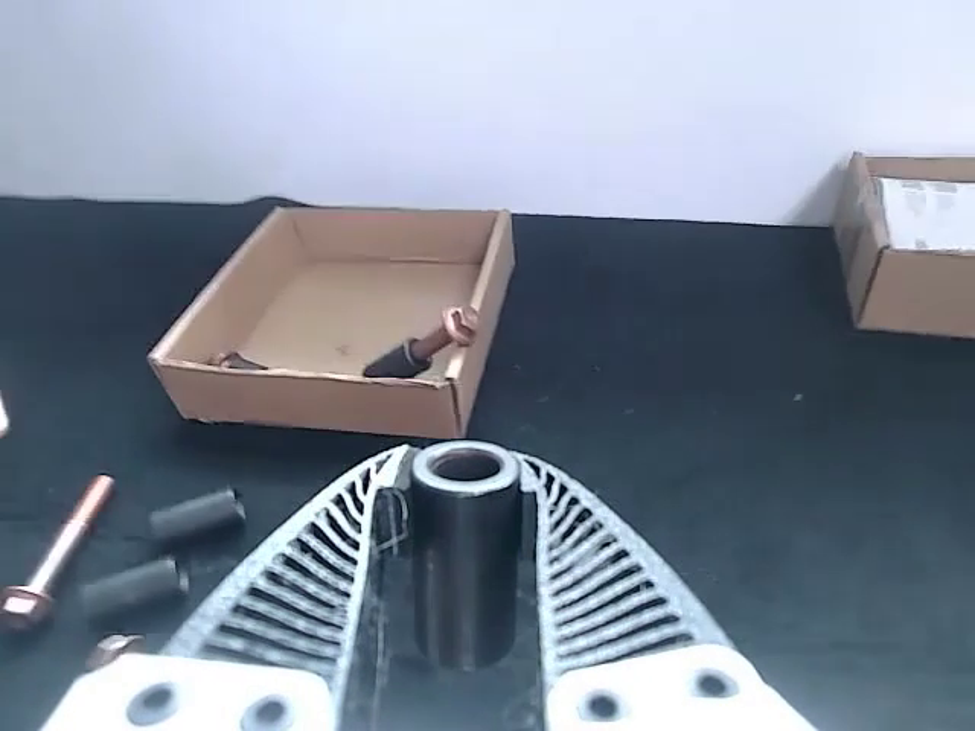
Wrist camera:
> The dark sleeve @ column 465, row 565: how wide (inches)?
Measured across, the dark sleeve @ column 465, row 565 comes to 0.7 inches.
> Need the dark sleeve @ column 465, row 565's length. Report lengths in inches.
The estimate for the length of the dark sleeve @ column 465, row 565 is 1.6 inches.
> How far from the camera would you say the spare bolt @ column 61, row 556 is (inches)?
The depth of the spare bolt @ column 61, row 556 is 11.0 inches.
